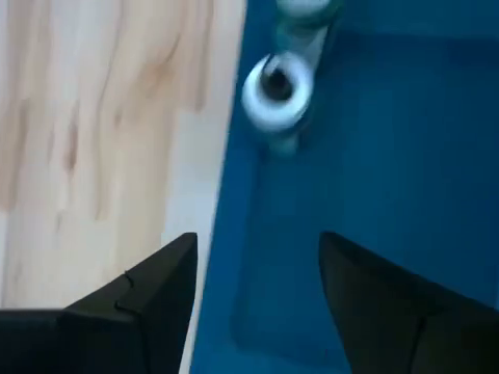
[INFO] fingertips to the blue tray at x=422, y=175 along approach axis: 11.2 cm
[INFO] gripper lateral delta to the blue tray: 11.5 cm to the right
